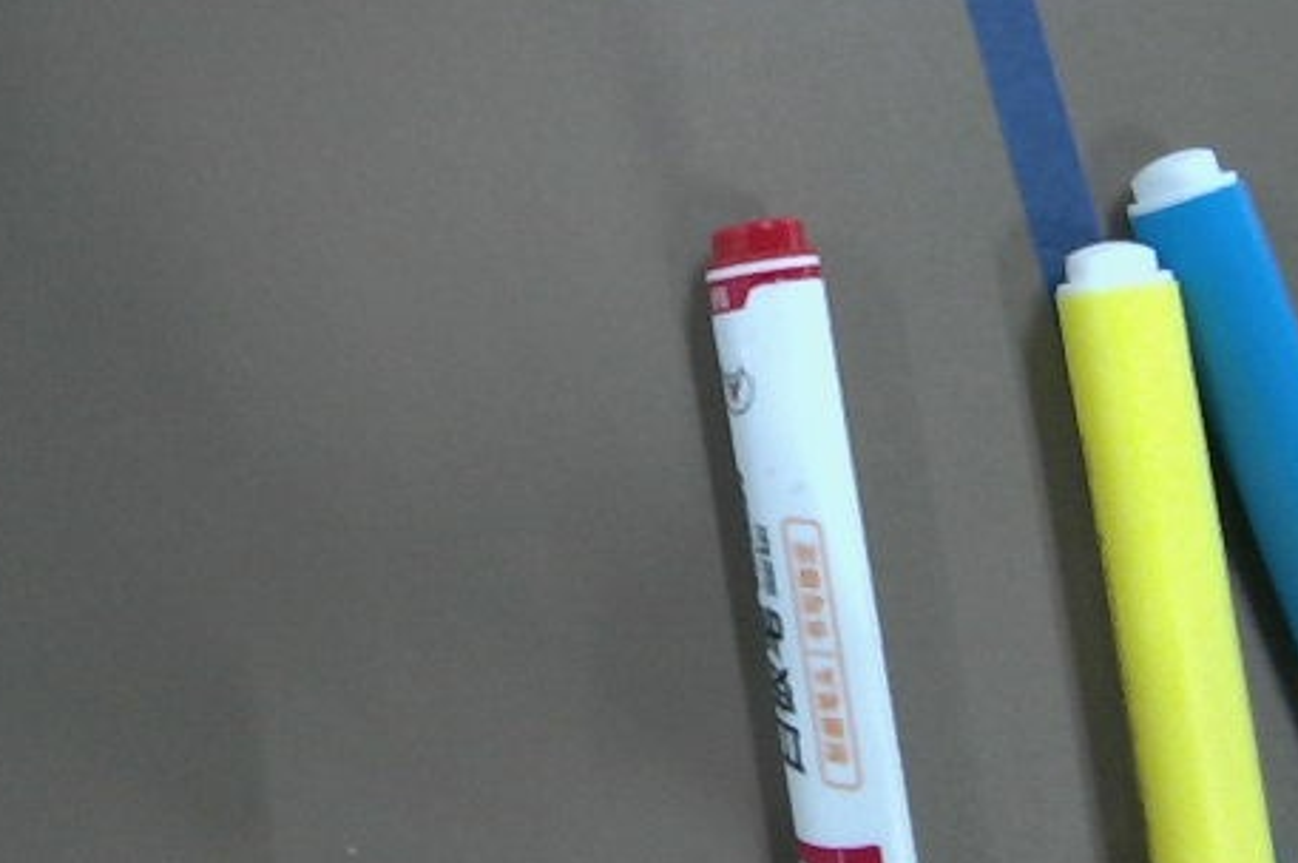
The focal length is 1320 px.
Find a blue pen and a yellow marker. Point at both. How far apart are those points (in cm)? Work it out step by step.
Blue pen: at (1271, 415), depth ≈ 17.2 cm
Yellow marker: at (1120, 302), depth ≈ 17.1 cm
Offset in the image plane ≈ 2.5 cm
Depth offset = 17.2 − 17.1 = 0.1 cm
Distance = √(offset in the image plane² + depth offset²) = √(2.5² + 0.1²) = 2.5 cm
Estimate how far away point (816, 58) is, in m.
0.186
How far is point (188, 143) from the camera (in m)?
0.182
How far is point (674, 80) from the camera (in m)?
0.185
